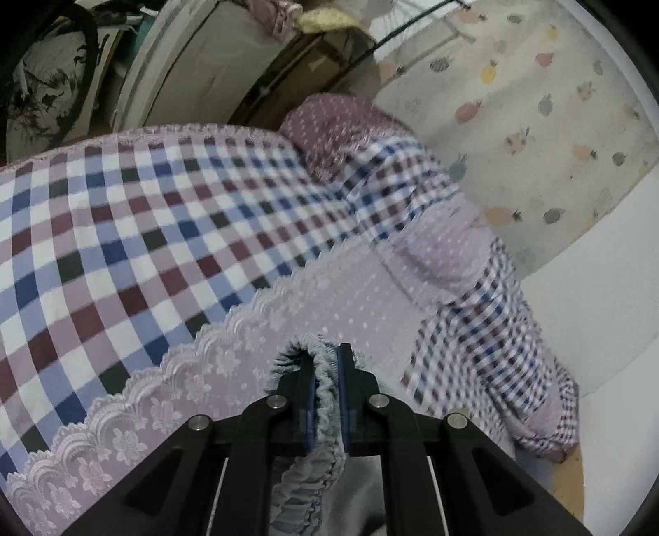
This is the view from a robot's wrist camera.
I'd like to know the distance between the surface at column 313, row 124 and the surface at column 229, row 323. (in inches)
around 19.8 inches

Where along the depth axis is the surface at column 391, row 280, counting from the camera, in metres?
around 0.538 metres

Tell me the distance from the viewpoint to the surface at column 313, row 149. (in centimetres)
around 50.2 centimetres

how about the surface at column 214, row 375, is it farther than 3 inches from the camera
yes

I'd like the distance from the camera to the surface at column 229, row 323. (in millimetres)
around 236 millimetres

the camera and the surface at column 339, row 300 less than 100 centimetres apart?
yes

